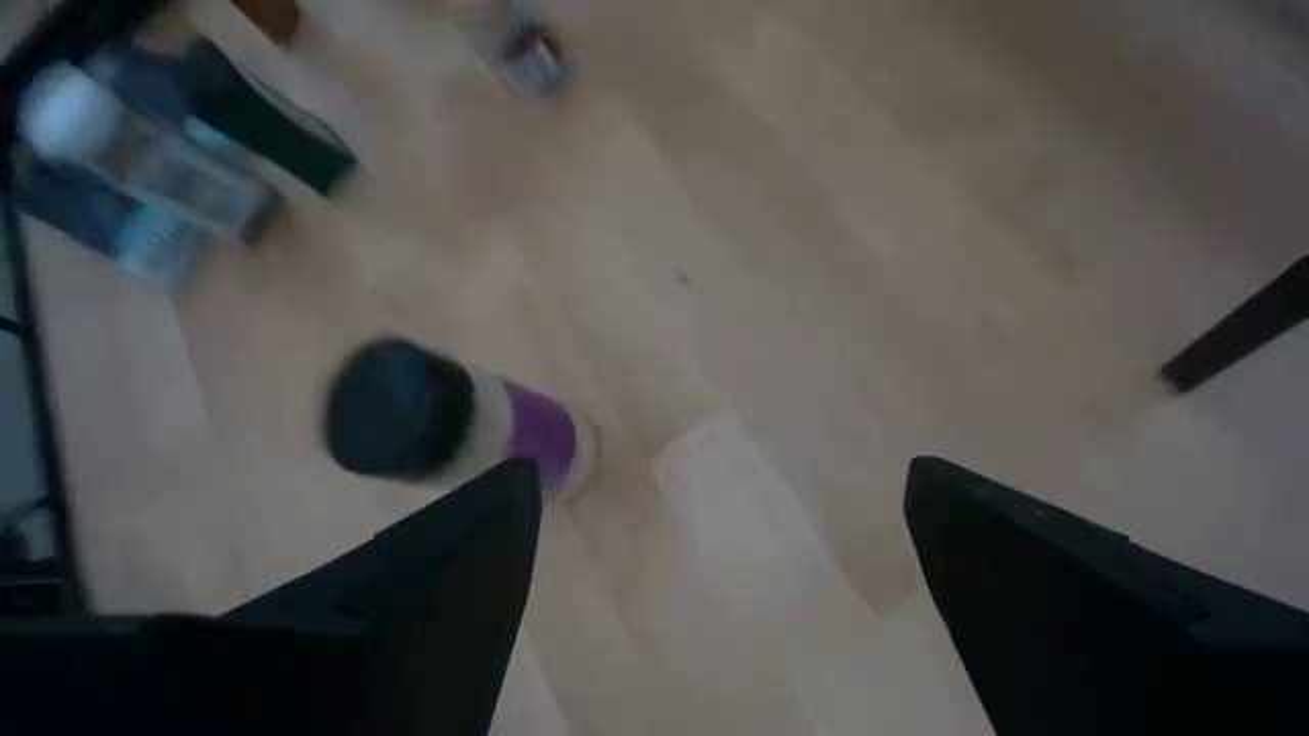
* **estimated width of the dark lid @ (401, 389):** 1.8 in
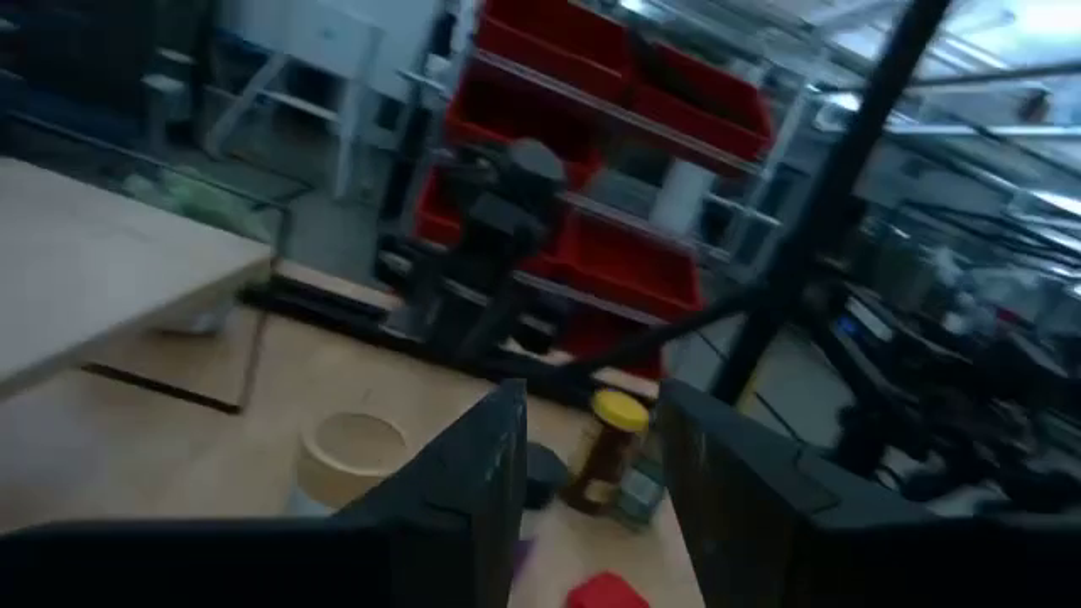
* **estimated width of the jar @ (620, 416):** 1.7 in
